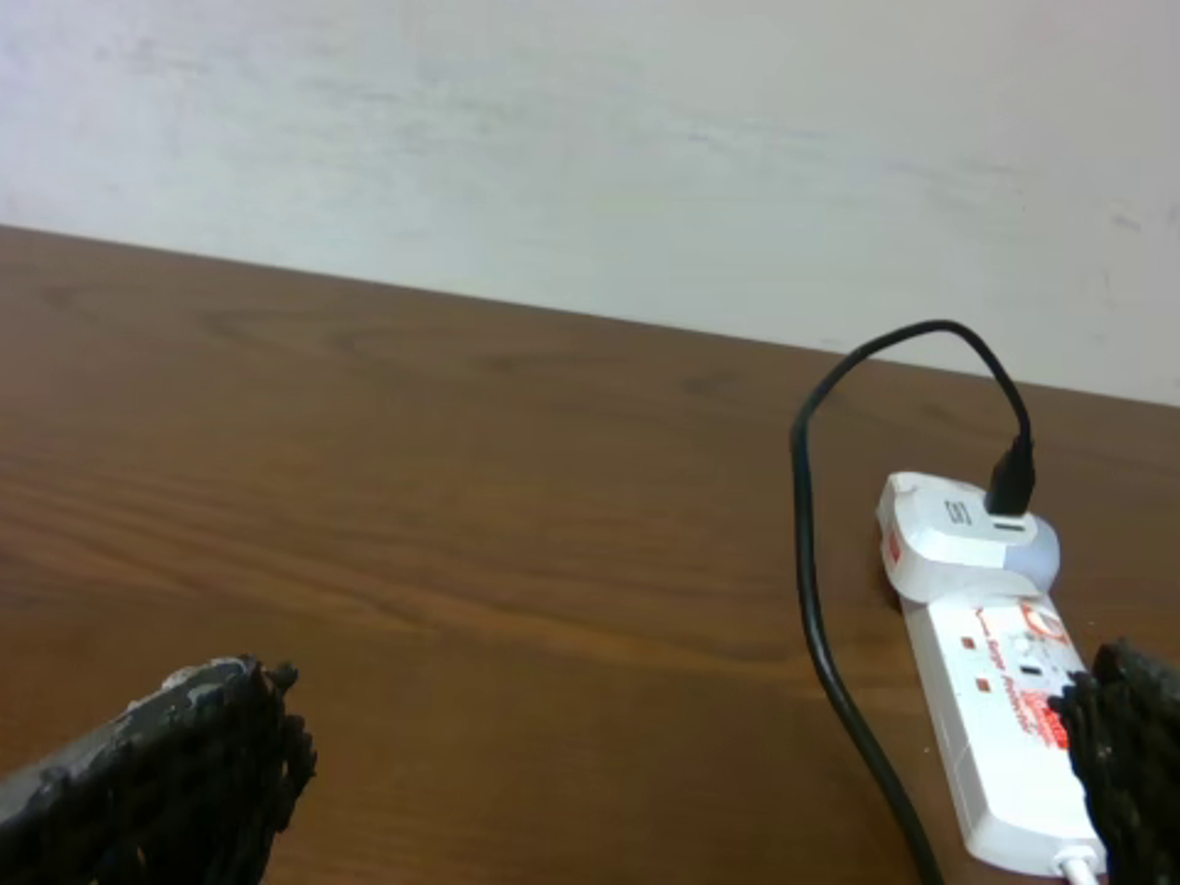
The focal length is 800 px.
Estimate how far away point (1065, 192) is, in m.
0.56
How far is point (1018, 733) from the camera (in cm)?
29.0
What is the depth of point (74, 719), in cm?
27.2
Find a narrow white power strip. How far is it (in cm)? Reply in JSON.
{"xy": [972, 561], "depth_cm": 34.1}
